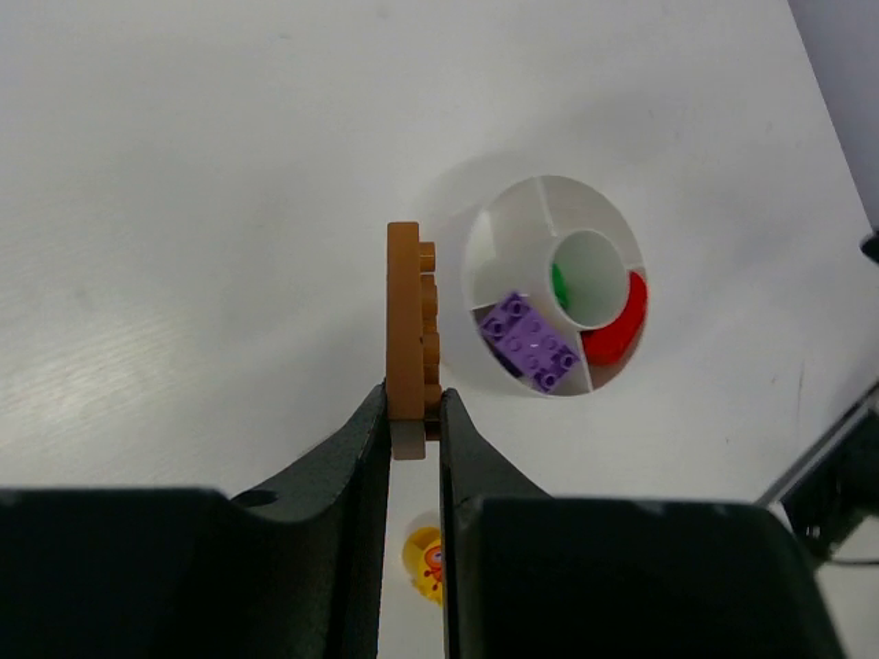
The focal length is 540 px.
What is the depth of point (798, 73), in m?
0.63
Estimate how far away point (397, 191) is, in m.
0.41
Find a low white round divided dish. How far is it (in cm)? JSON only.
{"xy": [544, 225], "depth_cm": 34.9}
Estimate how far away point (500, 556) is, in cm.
3.3
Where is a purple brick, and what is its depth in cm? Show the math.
Location: (514, 328)
Opposite edges: (491, 310), (561, 380)
Size in the image = sqrt((561 - 491)^2 + (380 - 310)^2) = 99 px
Real size: about 6.3 cm
Distance from the camera = focal length * real size / size in the image = 540 * 6.3 / 99 = 34.4 cm
